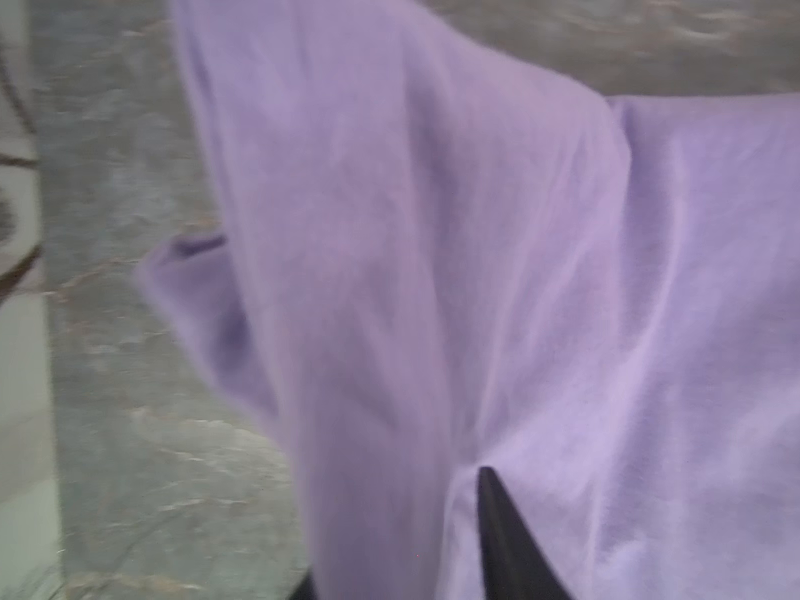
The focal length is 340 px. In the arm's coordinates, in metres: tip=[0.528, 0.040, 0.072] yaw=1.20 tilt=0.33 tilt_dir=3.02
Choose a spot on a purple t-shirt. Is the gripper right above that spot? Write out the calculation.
Purple t-shirt: pixel (664, 260)
Where the gripper would land: (436, 391)
Error right in the picture: about 0.079 m
Error up in the picture: about 0.059 m
Picture right, in the arm's axes = (cos(yaw), sin(yaw)) = (cos(1.20), sin(1.20)) = (0.362, 0.932)
Picture up, in the arm's axes = (-sin(yaw), cos(yaw)) = (-0.932, 0.362)
Move = error right * picture right + error up * picture up = 0.079 * (0.362, 0.932) + 0.059 * (-0.932, 0.362) = (-0.026, 0.095) m
Goal = tip + move = (0.528, 0.040) + (-0.026, 0.095) = (0.502, 0.135) m
Length of the move = sqrt((-0.026)^2 + 0.095^2) = 0.098 m
Lined up (within 0.02 m)? 0.098 >= 0.02, so no
